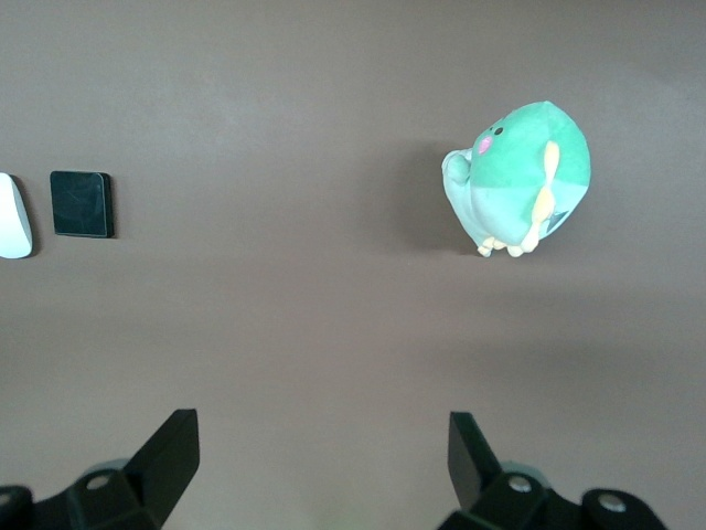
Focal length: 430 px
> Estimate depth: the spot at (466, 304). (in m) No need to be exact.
0.56 m.
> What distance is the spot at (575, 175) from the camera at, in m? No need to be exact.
0.35 m.
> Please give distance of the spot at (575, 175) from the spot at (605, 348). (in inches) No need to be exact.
12 in.
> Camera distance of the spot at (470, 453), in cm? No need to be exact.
12 cm.
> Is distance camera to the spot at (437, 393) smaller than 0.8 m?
Yes.
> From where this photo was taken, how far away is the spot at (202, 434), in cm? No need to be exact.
62 cm.
